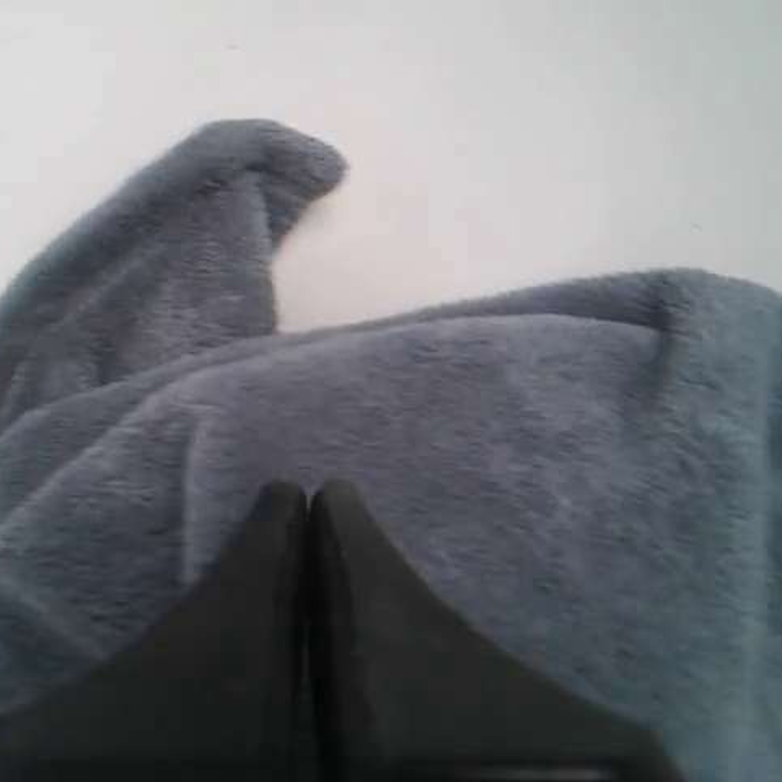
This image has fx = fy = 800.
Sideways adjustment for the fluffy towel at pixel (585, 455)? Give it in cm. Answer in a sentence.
Lining my fingers up with the fluffy towel at pixel (585, 455) takes a sideways move of 6.4cm right.
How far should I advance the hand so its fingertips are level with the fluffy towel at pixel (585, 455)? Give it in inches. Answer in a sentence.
The fingertips would come level with the fluffy towel at pixel (585, 455) after a forward move of 2.4in.
